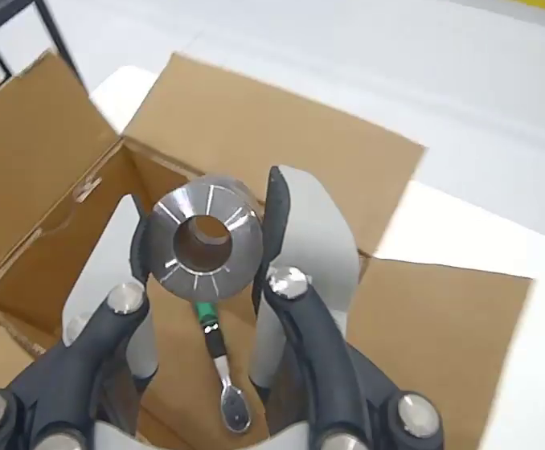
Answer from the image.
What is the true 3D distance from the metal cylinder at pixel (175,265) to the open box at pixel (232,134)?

Best guess: 0.32 m.

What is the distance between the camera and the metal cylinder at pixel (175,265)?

The camera is 0.12 m from the metal cylinder at pixel (175,265).

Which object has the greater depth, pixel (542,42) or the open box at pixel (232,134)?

That would be pixel (542,42).

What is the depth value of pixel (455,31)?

That's 1.72 m.

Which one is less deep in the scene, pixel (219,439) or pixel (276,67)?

Pixel (219,439), it seems.

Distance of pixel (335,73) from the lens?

The camera is 1.60 m from pixel (335,73).

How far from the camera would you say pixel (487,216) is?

Approximately 0.57 m.

